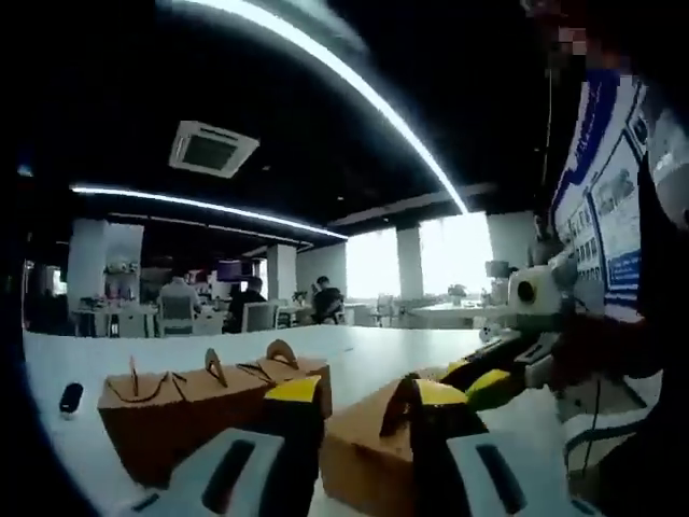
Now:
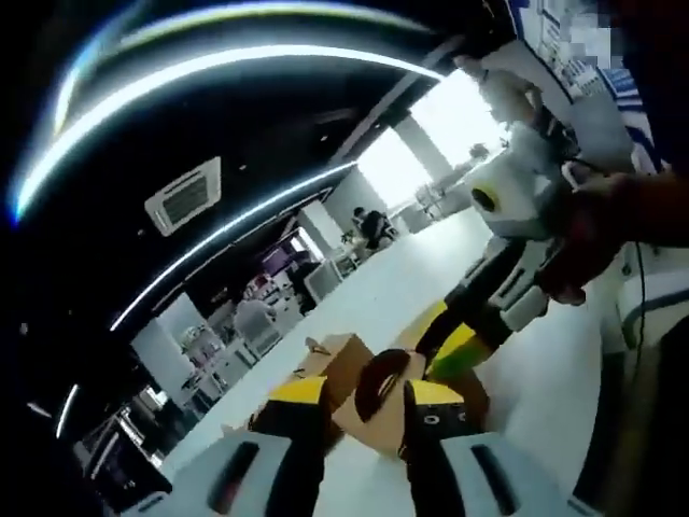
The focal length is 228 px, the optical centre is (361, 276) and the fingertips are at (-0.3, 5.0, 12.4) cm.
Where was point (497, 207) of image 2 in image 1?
[533, 299]
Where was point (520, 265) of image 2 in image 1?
[538, 343]
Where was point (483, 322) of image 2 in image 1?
[513, 370]
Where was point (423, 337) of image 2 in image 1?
[448, 376]
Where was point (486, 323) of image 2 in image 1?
[514, 372]
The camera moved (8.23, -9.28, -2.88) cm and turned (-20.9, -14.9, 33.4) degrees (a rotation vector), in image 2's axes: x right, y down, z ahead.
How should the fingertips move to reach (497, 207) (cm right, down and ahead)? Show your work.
Match in image 1: (533, 299)
Lens distortion: too large to triangulate
Depth by eye ≈ 14.1 cm
Right of the camera ≈ 10.1 cm
Down from the camera ≈ -5.1 cm
From the fingertips = (right, down, depth) − fingertips = (10.1, -5.1, 14.1) − (-0.3, 5.0, 12.4) = (10.4, -10.1, 1.7) cm
Between the fingers? no
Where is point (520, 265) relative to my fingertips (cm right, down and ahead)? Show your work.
Match in image 1: (538, 343)
Lens distortion: too large to triangulate
Depth by eye ≈ 13.4 cm
Right of the camera ≈ 11.3 cm
Down from the camera ≈ -0.8 cm
From the fingertips = (right, down, depth) − fingertips = (11.3, -0.8, 13.4) − (-0.3, 5.0, 12.4) = (11.6, -5.8, 1.0) cm
Between the fingers? no
